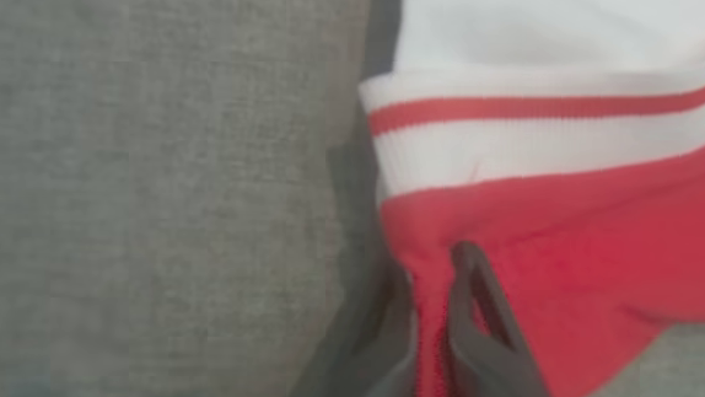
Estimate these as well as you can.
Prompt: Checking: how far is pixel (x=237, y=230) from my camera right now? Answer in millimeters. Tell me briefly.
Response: Measured from the camera, pixel (x=237, y=230) is 105 mm away.

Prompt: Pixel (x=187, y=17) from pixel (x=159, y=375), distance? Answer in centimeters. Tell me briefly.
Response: The real-world distance between pixel (x=187, y=17) and pixel (x=159, y=375) is approximately 6.0 cm.

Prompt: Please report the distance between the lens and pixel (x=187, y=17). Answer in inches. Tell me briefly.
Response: Relative to the camera, pixel (x=187, y=17) sits at a depth of 4.3 in.

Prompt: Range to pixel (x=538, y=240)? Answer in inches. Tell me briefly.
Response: In camera coordinates, pixel (x=538, y=240) has a depth of 4.4 in.

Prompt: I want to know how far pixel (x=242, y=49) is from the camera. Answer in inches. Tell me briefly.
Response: Pixel (x=242, y=49) lies at roughly 4.3 in from the camera.

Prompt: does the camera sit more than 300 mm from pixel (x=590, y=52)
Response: Nope

